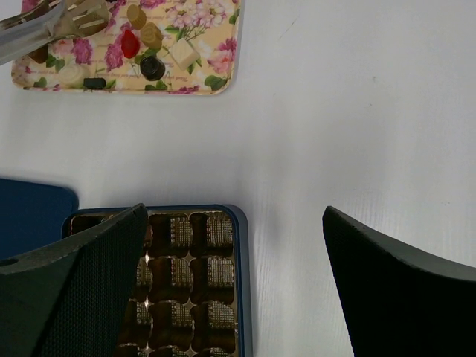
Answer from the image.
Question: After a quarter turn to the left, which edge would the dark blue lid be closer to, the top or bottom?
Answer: bottom

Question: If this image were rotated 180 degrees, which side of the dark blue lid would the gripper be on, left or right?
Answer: left

